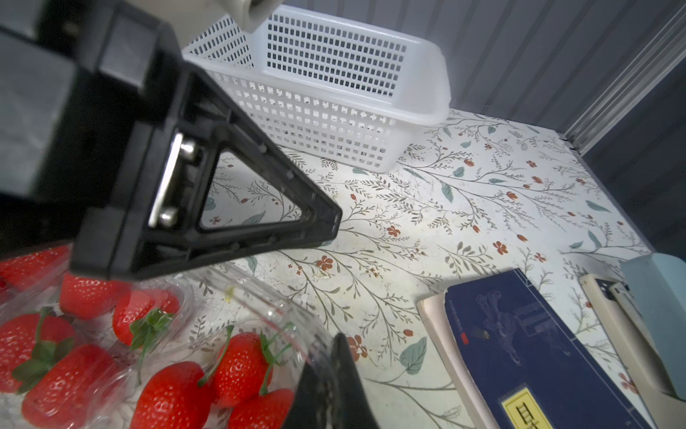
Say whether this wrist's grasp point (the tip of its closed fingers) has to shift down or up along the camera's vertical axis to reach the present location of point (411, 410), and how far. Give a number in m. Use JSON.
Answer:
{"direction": "down", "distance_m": 0.088}

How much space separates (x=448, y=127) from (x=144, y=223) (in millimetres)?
497

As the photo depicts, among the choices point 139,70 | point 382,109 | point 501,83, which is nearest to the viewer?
point 139,70

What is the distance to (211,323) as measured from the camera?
197 millimetres

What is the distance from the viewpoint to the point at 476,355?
0.603 ft

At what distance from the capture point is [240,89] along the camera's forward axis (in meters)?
0.27

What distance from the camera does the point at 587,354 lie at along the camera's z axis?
8.32 inches

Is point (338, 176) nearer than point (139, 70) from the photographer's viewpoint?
No

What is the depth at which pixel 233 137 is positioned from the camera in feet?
0.29

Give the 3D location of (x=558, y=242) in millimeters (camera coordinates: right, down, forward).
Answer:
(291, 38, 307)

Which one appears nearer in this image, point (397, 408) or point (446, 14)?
point (397, 408)

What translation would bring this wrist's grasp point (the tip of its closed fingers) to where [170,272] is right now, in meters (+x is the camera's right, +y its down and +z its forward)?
(-0.055, -0.031, -0.014)

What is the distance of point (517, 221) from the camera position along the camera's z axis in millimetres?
321

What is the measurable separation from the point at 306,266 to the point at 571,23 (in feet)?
1.87

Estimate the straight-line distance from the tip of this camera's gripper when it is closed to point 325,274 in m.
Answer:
0.14

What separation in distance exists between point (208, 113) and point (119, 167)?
0.099ft

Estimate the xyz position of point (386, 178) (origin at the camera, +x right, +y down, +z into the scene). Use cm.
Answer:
(7.6, -4.2, 34.0)

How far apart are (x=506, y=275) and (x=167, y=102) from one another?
0.31 metres

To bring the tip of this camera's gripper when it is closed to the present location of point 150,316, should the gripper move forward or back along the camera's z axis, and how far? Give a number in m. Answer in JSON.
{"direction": "forward", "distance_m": 0.068}

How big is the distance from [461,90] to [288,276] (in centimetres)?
50.3

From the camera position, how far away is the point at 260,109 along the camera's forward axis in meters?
0.29

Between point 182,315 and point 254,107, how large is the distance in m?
0.22

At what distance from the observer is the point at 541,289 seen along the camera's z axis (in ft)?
0.85

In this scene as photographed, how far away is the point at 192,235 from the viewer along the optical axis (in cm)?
8.3

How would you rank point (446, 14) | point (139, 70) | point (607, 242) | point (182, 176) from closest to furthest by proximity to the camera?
point (139, 70) → point (182, 176) → point (607, 242) → point (446, 14)

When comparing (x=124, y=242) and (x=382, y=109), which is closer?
(x=124, y=242)

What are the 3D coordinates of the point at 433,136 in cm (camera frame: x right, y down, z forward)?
(18.2, -12.3, 42.9)
